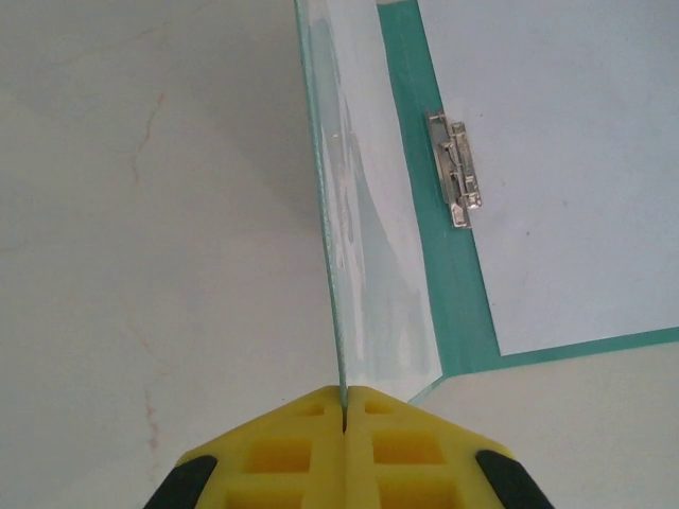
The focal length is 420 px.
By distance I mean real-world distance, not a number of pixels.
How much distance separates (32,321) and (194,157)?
0.617 ft

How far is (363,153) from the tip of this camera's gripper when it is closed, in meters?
0.214

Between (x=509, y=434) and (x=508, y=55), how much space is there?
28.6 centimetres

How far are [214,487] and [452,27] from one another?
375mm

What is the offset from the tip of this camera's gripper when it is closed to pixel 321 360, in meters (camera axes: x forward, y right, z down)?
(0.212, -0.015, 0.043)

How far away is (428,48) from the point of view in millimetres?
339

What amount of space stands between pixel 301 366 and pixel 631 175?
0.921 ft

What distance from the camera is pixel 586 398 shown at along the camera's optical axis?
0.926 ft

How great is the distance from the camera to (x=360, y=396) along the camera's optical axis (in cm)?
8.5

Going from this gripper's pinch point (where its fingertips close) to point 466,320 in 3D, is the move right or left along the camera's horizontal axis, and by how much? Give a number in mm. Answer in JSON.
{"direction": "right", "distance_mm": 89}

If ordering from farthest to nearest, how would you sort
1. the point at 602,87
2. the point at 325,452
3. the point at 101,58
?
1. the point at 101,58
2. the point at 602,87
3. the point at 325,452

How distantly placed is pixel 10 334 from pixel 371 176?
1.045 feet

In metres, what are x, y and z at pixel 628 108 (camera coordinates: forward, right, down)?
(0.313, 0.219, -0.110)

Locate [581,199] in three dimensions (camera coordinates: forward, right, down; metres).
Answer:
(0.305, 0.178, -0.040)

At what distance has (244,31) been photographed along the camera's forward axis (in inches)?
14.26

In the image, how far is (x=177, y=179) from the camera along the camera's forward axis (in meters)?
0.344

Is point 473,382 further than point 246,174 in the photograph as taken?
No

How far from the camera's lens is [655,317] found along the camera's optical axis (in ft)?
0.938

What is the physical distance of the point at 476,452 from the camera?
0.063 m

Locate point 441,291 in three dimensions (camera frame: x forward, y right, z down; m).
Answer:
(0.305, 0.074, 0.027)

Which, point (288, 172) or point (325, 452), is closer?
point (325, 452)

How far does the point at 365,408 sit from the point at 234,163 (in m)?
0.294

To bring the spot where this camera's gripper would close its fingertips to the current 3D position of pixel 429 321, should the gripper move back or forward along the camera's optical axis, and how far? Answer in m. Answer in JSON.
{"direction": "forward", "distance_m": 0.207}

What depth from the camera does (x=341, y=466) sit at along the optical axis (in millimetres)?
61

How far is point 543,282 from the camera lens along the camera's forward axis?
0.978 ft

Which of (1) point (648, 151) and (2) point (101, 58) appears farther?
(2) point (101, 58)

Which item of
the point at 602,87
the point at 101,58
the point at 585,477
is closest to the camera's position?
the point at 585,477
